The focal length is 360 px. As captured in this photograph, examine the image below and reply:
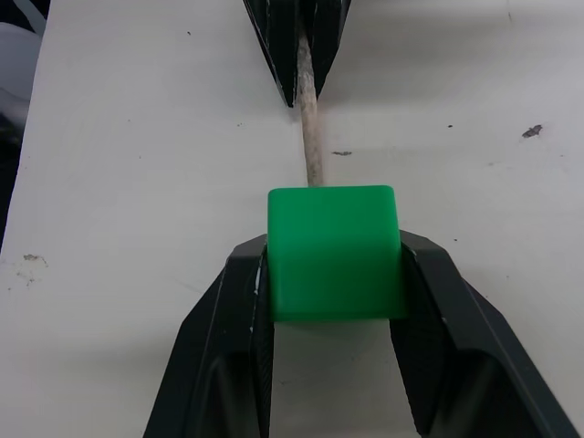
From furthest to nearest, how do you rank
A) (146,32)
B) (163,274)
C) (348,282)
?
(146,32) > (163,274) > (348,282)

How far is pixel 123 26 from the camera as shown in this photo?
0.399 ft

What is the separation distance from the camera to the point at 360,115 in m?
0.108

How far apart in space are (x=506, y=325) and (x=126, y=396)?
0.086 metres

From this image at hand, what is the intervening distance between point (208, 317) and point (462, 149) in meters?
0.085

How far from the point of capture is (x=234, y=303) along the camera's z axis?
6.5cm

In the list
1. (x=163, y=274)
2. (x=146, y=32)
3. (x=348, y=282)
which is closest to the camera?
(x=348, y=282)

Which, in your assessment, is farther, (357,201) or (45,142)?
(45,142)

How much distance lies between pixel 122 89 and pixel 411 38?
0.095 meters

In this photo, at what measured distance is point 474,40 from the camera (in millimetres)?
116

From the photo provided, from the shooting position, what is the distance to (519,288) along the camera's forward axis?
92 mm

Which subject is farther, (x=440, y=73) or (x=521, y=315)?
(x=440, y=73)

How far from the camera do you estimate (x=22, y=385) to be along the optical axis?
8.9cm

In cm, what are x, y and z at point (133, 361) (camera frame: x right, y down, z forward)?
(-4.0, 3.7, 9.0)

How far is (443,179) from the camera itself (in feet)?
0.335

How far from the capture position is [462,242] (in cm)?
9.6

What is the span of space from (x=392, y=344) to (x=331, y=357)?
1.4 centimetres

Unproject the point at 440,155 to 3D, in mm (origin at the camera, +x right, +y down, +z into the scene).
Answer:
(44, -18, 104)

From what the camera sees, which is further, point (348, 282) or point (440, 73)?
point (440, 73)

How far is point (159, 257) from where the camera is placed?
0.098m

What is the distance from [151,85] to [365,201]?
81mm

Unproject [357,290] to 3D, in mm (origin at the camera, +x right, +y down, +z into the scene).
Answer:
(13, 15, 72)

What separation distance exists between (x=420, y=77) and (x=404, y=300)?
7.5 cm
